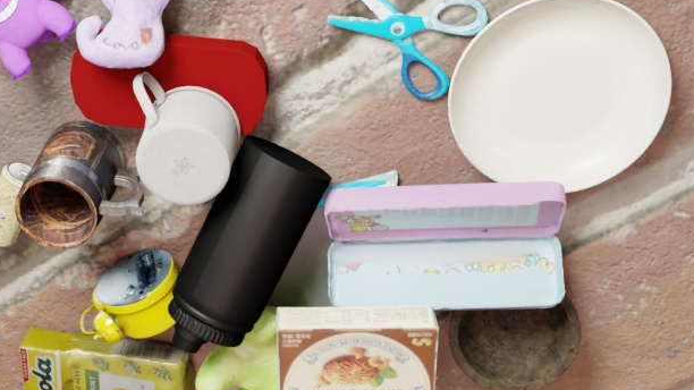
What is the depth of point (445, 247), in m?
0.889
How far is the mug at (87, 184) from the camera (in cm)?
95.0
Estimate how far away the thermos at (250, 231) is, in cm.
95.2
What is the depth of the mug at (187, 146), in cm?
88.6
